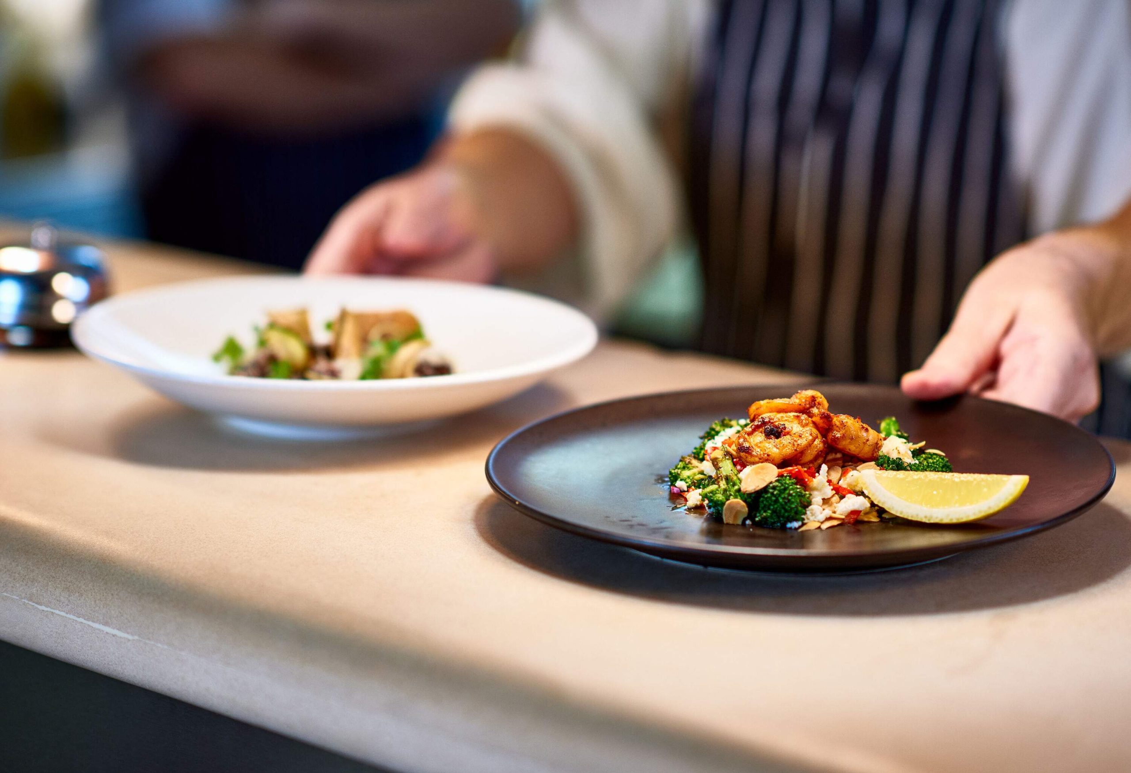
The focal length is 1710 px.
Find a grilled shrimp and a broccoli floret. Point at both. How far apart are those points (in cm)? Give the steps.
Grilled shrimp: pixel (776, 438), depth ≈ 74.5 cm
Broccoli floret: pixel (917, 464), depth ≈ 75.0 cm
Difference in the image plane ≈ 6.4 cm
Depth difference = 75.0 − 74.5 = 0.5 cm
Straight-line distance = √(difference in the image plane² + depth difference²) = √(6.4² + 0.5²) = 6.4 cm
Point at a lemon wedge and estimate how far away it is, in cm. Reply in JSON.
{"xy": [942, 493], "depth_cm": 70.7}
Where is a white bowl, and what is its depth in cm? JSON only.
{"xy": [239, 303], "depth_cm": 109.3}
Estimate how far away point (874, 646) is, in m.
0.663
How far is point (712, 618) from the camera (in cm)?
68.5
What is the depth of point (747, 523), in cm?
72.3
